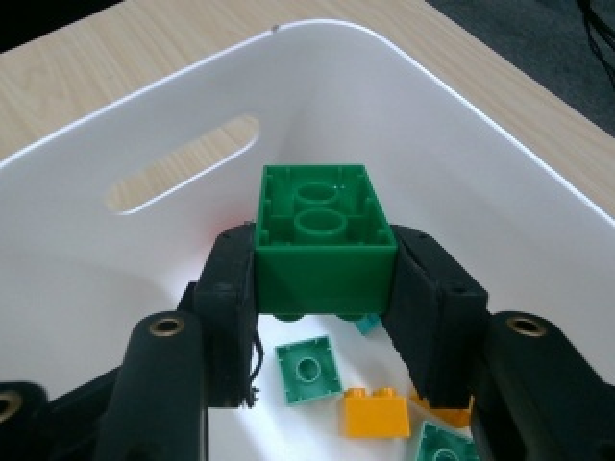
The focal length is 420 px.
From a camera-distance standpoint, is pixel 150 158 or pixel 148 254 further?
pixel 148 254

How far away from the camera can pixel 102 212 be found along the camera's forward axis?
0.605ft

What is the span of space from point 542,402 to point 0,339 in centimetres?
14.8

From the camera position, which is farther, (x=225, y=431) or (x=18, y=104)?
(x=18, y=104)

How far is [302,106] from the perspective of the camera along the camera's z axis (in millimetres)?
211

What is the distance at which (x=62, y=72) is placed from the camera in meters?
0.359

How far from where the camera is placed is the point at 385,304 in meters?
0.095

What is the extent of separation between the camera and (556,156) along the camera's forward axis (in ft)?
1.102

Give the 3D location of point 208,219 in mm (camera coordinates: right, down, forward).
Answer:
(-59, -6, 246)

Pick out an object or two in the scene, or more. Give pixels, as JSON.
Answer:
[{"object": "dark green brick", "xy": [321, 235]}]

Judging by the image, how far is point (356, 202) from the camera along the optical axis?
4.80 inches

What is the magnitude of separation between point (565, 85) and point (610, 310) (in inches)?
51.43

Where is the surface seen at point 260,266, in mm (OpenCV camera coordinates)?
(-10, 8, 90)

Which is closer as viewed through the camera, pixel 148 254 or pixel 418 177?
pixel 418 177

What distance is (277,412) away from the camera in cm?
24.0

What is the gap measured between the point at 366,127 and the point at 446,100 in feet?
0.165

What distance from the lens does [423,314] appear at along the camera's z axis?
0.078 m

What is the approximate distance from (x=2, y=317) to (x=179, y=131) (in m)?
0.097
